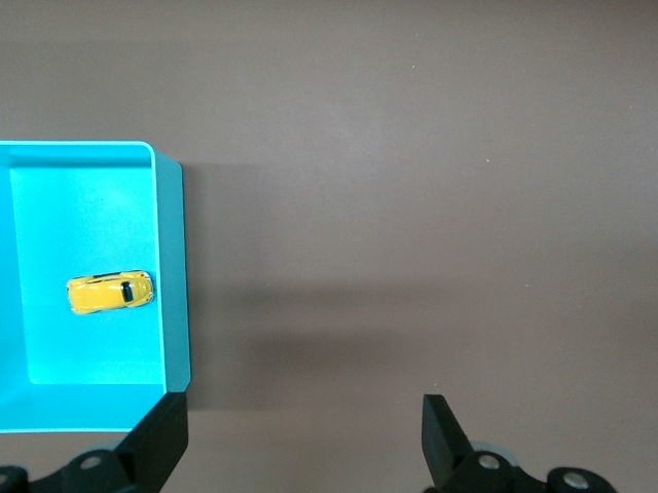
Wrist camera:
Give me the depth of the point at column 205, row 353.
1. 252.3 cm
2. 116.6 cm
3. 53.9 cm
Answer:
3. 53.9 cm
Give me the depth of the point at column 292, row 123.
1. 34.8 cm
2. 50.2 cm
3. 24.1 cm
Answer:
2. 50.2 cm
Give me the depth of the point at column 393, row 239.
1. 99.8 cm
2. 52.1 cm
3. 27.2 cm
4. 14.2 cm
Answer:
2. 52.1 cm
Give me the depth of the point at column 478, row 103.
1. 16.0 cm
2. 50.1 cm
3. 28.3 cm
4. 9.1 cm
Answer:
2. 50.1 cm
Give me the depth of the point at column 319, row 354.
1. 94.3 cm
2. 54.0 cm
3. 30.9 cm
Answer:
2. 54.0 cm
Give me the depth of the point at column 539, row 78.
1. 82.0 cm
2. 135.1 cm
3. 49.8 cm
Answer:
3. 49.8 cm
